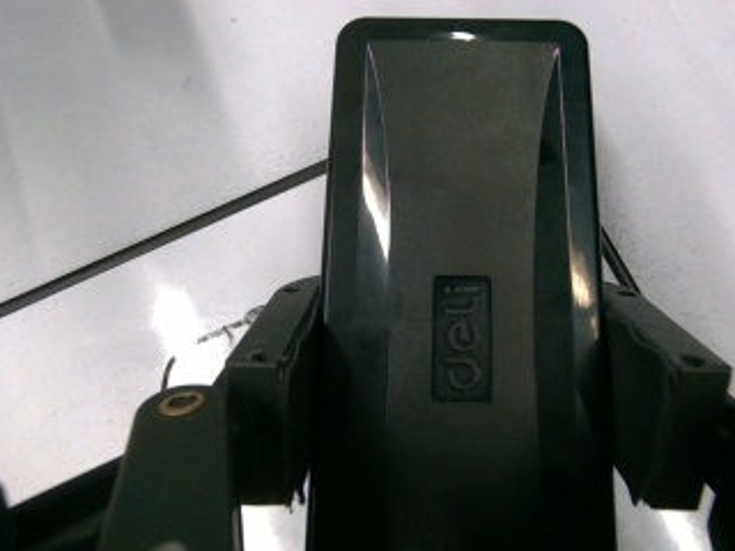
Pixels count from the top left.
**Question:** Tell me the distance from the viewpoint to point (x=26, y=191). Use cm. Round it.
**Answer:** 13

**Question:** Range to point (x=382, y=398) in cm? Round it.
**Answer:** 8

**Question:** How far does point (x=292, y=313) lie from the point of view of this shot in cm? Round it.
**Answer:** 8

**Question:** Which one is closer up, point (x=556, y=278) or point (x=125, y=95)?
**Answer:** point (x=556, y=278)

